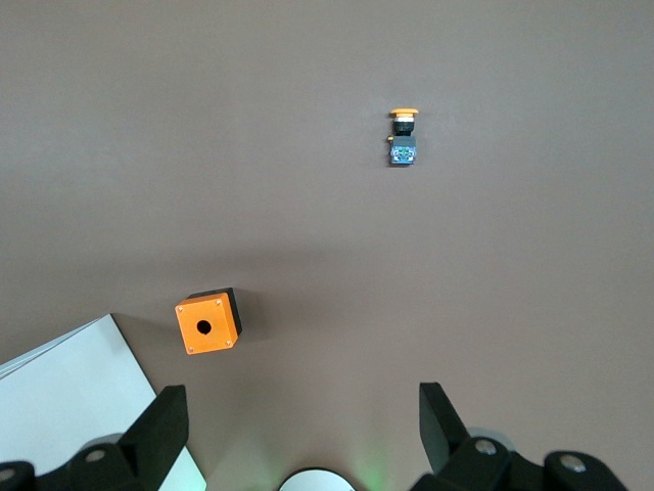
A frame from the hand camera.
Question: Where along the depth axis is the point at [552, 34], counting from the camera?
Answer: 0.555 m

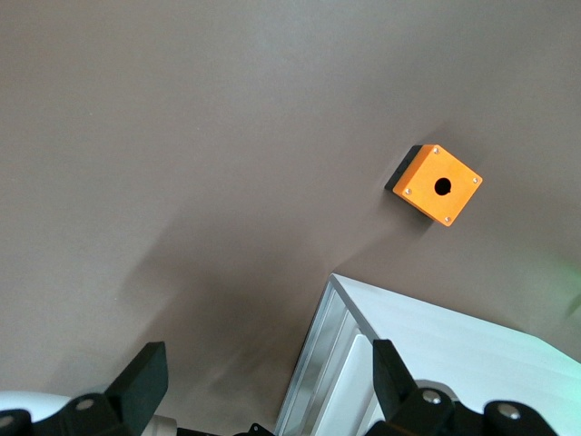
Question: Where along the depth axis is the point at [93, 151], counting from the camera?
Answer: 0.436 m

